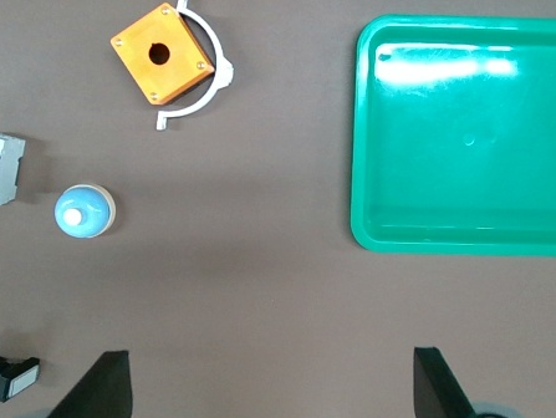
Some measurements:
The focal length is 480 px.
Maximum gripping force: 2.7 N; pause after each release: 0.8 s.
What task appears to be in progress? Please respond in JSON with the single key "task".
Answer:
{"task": "picking up small objects from the table, possibly to place them in the tray"}
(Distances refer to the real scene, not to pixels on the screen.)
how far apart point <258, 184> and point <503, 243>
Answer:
Approximately 29.1 cm
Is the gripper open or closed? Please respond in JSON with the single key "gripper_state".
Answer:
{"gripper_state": "open"}
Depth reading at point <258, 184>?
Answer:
Approximately 57.0 cm
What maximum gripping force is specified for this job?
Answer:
2.7 N
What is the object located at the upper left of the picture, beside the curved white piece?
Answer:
An orange plate with a round central hole
